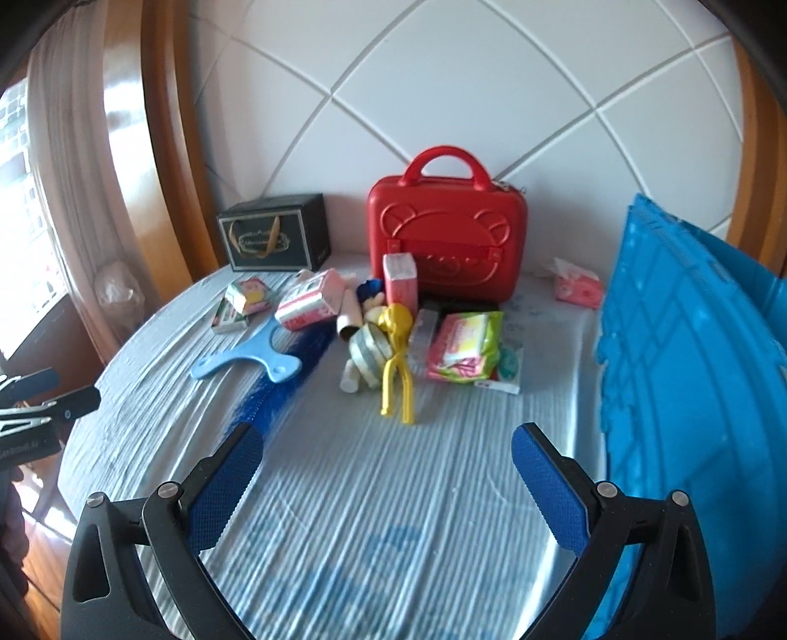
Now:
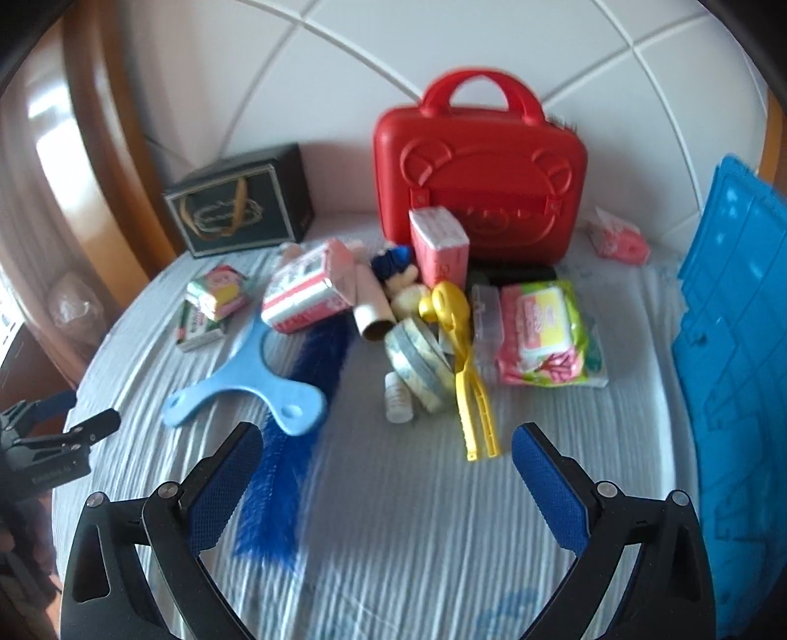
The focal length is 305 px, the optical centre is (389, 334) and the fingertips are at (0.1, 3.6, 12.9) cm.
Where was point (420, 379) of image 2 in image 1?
[365, 363]
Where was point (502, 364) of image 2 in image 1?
[430, 364]
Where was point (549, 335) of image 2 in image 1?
[465, 345]
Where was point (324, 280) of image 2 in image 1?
[318, 294]
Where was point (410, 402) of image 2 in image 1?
[358, 379]
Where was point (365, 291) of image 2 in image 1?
[347, 306]
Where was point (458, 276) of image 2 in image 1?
[409, 301]
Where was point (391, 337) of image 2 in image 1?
[354, 336]
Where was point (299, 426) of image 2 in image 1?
[282, 377]
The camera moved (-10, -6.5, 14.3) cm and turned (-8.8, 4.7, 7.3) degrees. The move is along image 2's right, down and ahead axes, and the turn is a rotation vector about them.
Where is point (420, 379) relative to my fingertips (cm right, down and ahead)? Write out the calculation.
Match in image 1: (365, 363)
Lens distortion: small
With the camera's turn undone = (365, 363) rotated by (8.8, -4.7, -7.3) degrees = (341, 321)
Disparity in x = 341 − 420 = -79 px
Pixels from centre = 341 − 389 = -48 px
Depth = (focal length × move right − pixels from centre × move ahead) ÷ disparity = (305 × (-10) − (-48) × 14.3) ÷ (-79) = (-3050 − (-686.4)) ÷ (-79) = -2363.6 ÷ (-79) = 29.9 cm
Right of the camera = (x − centre x) × depth ÷ focal length = (420 − 389) × 29.9 ÷ 305 = 3.0 cm
Down from the camera = (y − centre y) × depth ÷ focal length = (379 − 334) × 29.9 ÷ 305 = 4.4 cm
Offset = (right, down, depth) − fingertips = (3.0, 4.4, 29.9) − (0.1, 3.6, 12.9) = (2.9, 0.8, 17.0) cm
Between the fingers? no
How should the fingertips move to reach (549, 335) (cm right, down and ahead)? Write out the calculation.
Match in image 1: (465, 345)
Lens distortion: too large to triangulate
Depth by eye ≈ 29.7 cm
Right of the camera ≈ 17.3 cm
Down from the camera ≈ 0.1 cm
Offset = (right, down, depth) − fingertips = (17.3, 0.1, 29.7) − (0.1, 3.6, 12.9) = (17.2, -3.5, 16.8) cm
Between the fingers? no
